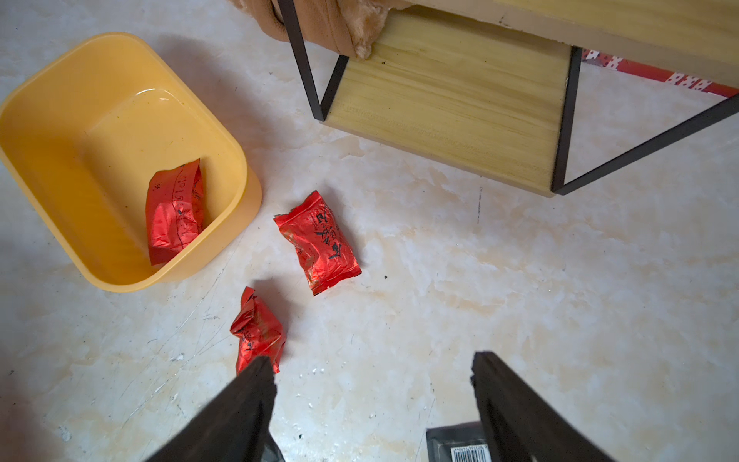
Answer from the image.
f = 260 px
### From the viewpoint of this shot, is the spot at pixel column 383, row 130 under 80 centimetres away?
Yes.

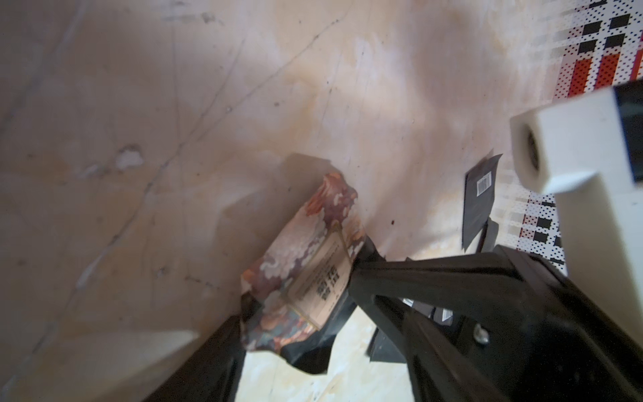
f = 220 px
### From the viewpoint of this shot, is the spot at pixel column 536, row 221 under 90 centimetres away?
Yes.

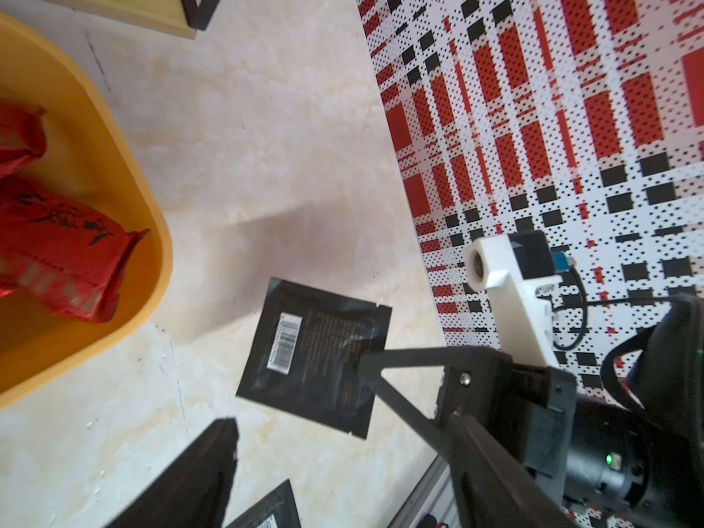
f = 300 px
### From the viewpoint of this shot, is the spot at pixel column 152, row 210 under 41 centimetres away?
Yes.

